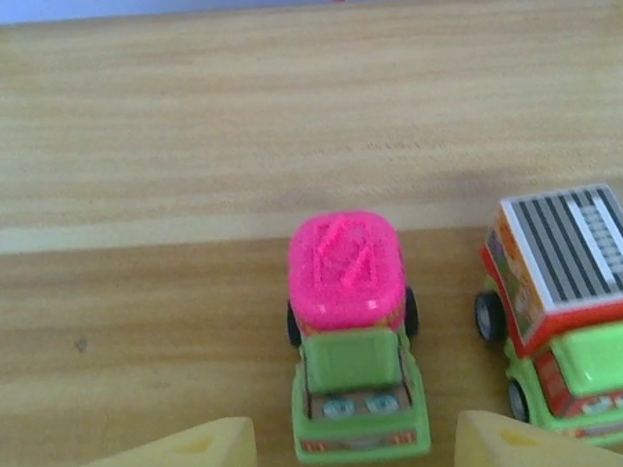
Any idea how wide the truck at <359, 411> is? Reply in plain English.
The true width of the truck at <359, 411> is 3.2 centimetres.
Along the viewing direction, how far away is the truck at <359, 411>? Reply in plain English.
Relative to the camera, the truck at <359, 411> sits at a depth of 10.9 centimetres.
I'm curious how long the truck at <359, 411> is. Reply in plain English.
The longest visible dimension of the truck at <359, 411> is 5.5 centimetres.
